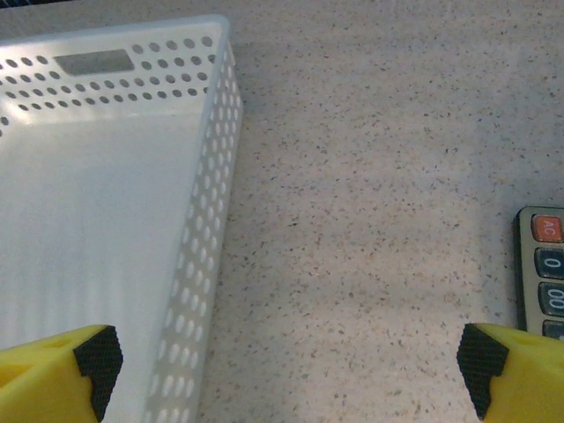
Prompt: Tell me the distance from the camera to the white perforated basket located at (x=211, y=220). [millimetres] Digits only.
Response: 224

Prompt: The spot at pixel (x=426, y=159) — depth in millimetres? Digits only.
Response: 264

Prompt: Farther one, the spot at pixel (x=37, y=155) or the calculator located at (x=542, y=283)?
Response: spot at pixel (x=37, y=155)

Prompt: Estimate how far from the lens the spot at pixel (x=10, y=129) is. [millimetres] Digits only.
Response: 349

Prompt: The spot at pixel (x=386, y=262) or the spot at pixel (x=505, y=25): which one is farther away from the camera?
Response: spot at pixel (x=505, y=25)

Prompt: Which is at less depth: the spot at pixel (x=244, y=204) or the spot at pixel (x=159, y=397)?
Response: spot at pixel (x=159, y=397)

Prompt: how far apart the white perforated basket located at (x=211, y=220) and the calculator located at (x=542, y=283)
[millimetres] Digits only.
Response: 199

